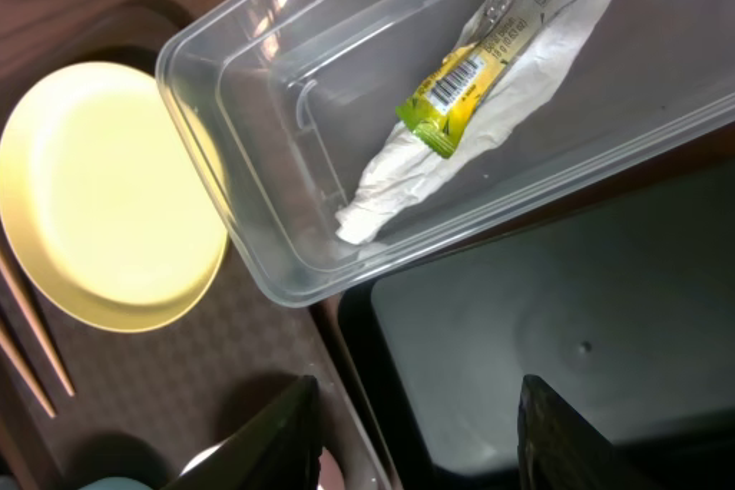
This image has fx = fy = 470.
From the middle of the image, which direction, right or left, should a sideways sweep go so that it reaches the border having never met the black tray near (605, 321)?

Left

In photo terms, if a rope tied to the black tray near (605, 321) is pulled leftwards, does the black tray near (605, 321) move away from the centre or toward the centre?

Toward the centre

